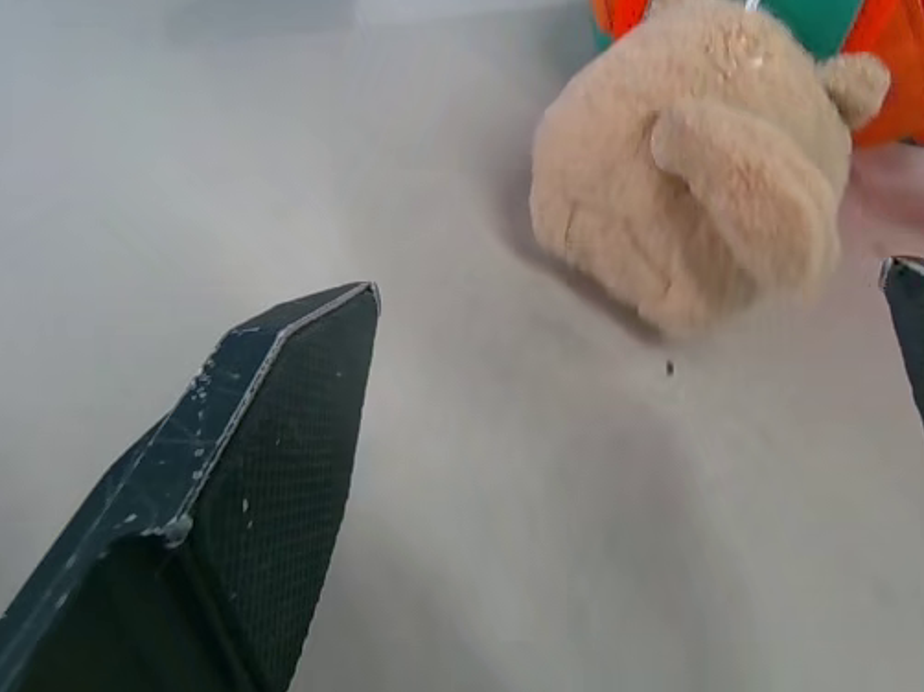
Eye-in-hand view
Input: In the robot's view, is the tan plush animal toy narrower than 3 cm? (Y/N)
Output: N
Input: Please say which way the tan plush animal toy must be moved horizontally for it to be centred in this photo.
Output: Left
